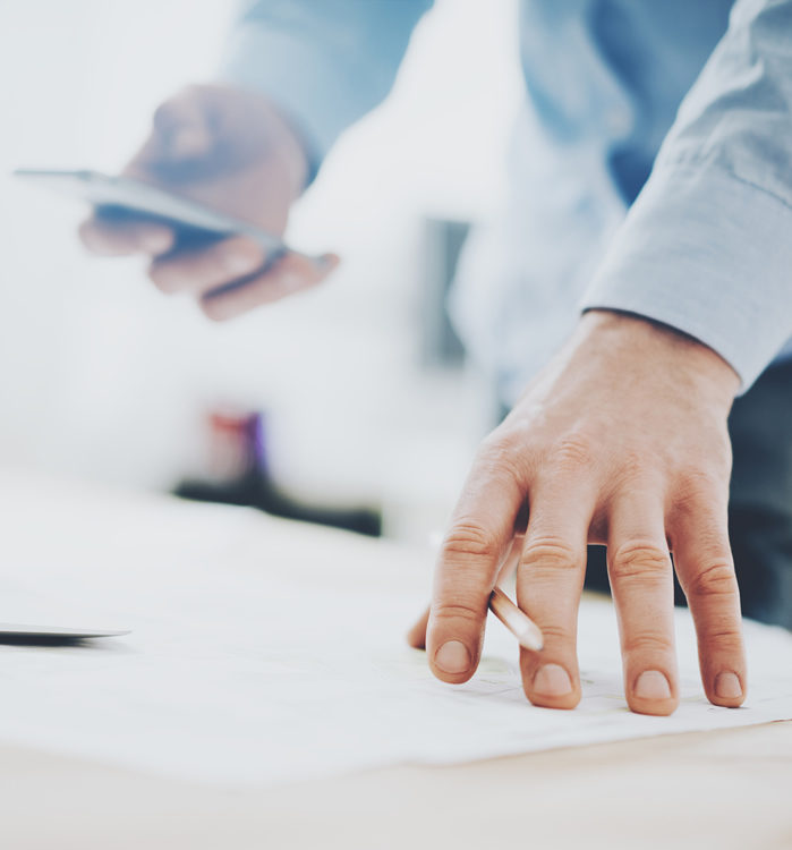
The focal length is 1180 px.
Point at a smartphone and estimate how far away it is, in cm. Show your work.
Position in the image: (150, 205)
Edge pixels: (18, 169), (295, 253)
Apparent span = √((295 - 18)² + (253 - 169)²) = 289 px
Real span ≈ 13.5 cm
Depth = focal length · real span / apparent span = 1180 · 13.5 / 289 = 55.1 cm
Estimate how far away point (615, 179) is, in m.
0.70
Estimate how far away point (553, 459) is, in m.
0.38
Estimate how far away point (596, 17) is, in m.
0.69
